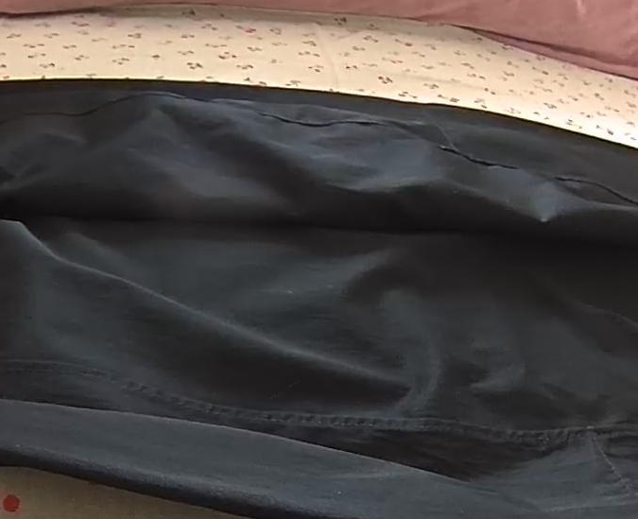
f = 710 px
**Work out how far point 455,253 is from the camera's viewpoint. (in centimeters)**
35 centimeters

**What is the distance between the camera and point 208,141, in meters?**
0.39 meters

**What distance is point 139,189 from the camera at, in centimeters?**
34 centimeters

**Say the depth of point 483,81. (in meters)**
0.62 meters

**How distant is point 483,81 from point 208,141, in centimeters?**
33 centimeters

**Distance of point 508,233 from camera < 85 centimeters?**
Yep

